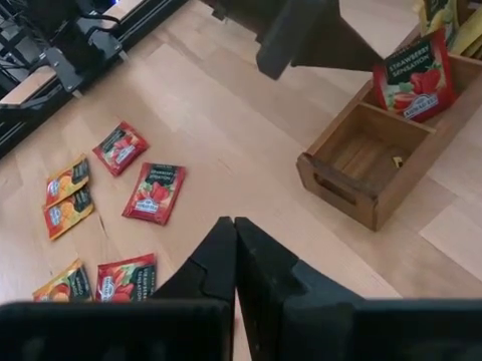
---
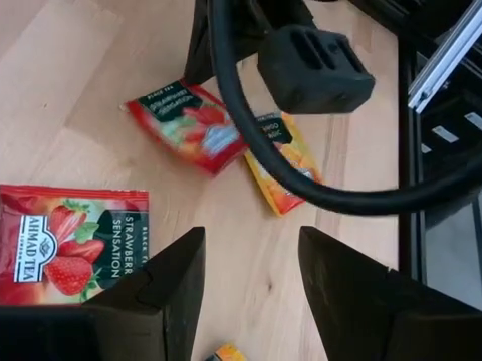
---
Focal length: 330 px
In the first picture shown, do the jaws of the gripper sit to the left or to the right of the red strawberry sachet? left
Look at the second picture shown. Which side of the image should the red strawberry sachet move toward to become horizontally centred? right
